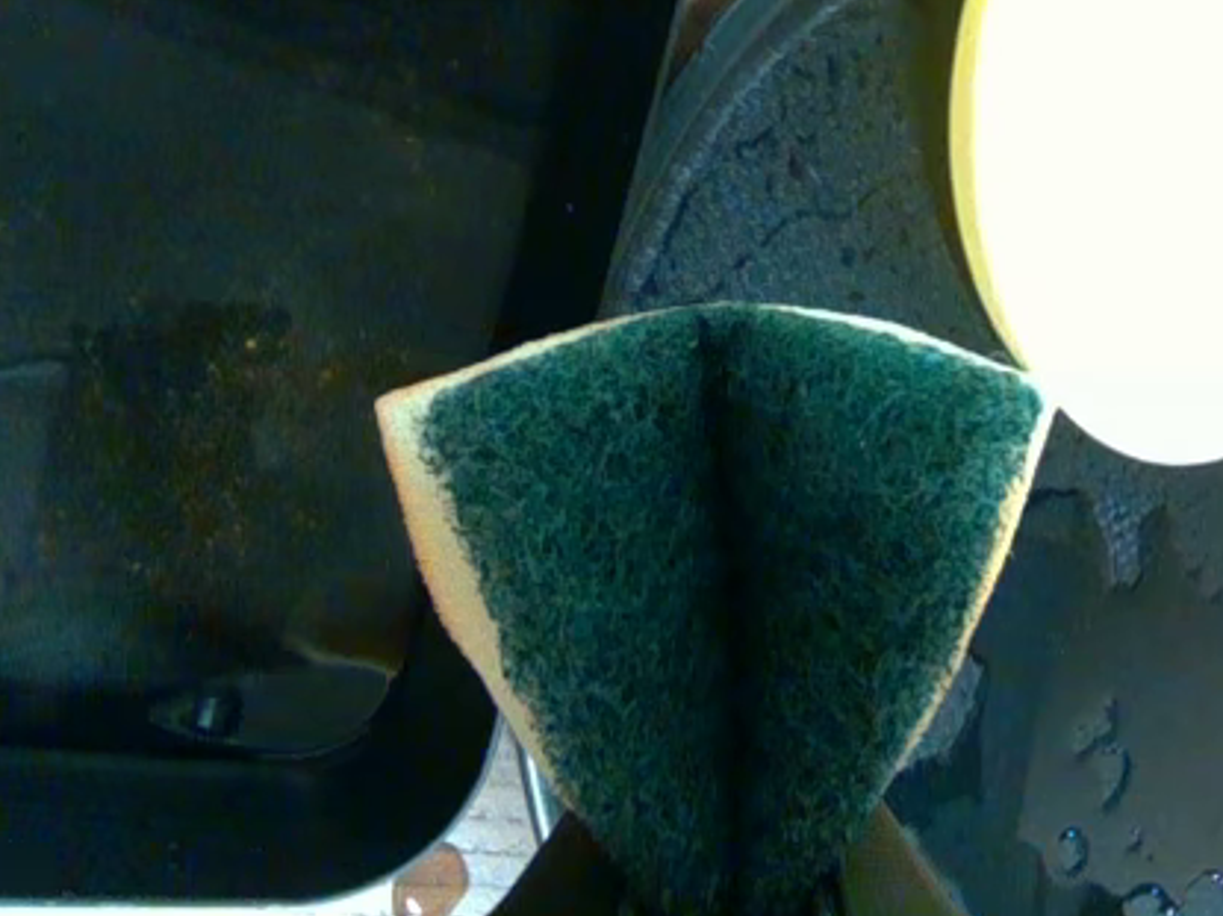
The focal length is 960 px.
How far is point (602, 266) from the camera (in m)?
0.17
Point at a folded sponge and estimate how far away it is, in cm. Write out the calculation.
Pixel: (717, 578)
Edges: (563, 809), (762, 305)
Apparent size = √((762 − 563)² + (809 − 305)²) = 542 px
Real size ≈ 4.5 cm
Depth = focal length × real size ÷ apparent size = 960 × 4.5 ÷ 542 = 8.0 cm
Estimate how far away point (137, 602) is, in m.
0.16
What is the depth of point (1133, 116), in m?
0.24
